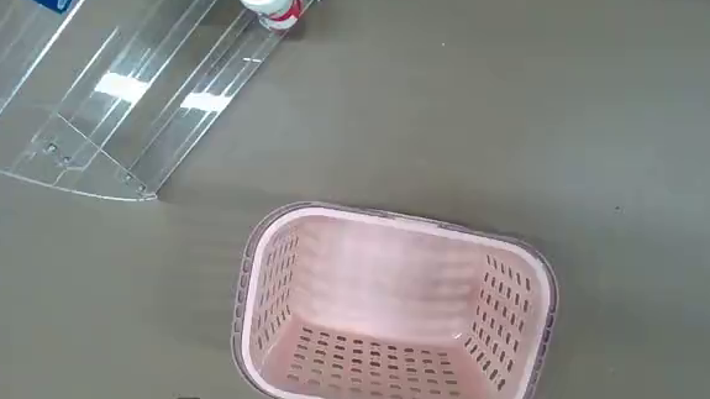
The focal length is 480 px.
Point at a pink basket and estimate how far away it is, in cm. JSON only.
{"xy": [374, 313], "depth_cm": 62.7}
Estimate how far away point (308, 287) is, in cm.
61.9
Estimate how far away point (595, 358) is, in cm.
65.3
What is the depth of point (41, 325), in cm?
62.6
